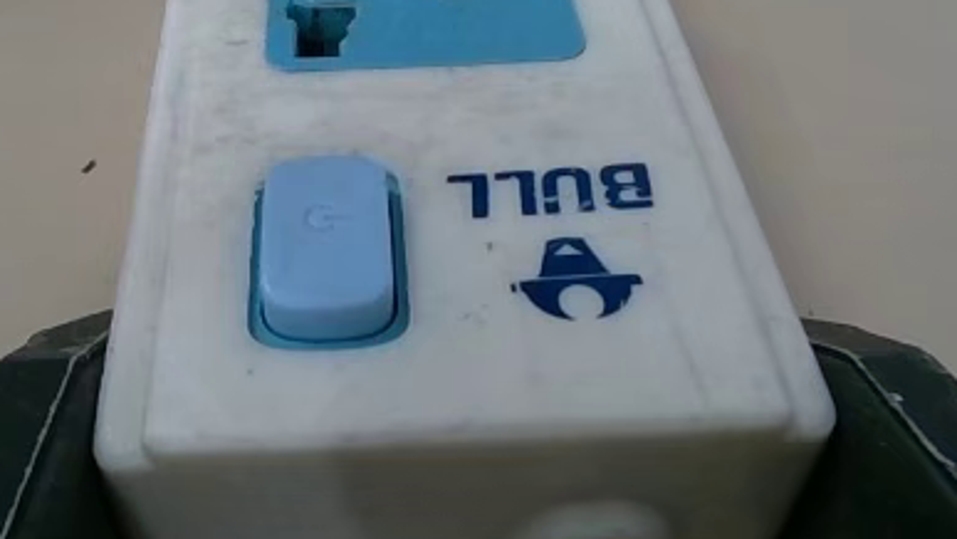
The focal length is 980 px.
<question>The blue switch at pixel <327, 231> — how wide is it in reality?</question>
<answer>approximately 0.011m</answer>
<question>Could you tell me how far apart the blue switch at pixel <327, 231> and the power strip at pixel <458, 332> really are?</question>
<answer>approximately 0.013m</answer>
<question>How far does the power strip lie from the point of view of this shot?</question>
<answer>approximately 0.075m</answer>
